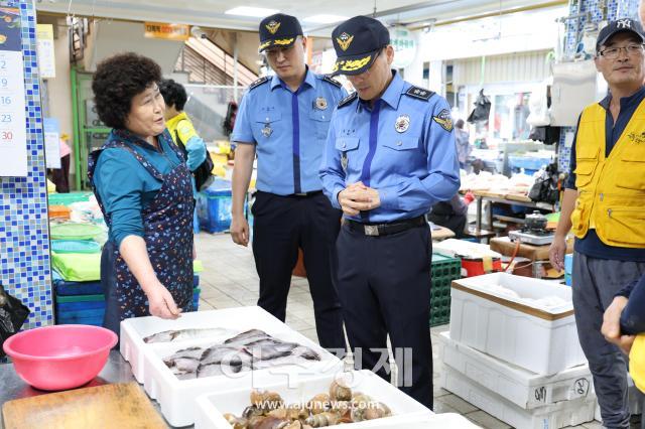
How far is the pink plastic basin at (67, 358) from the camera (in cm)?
167.7
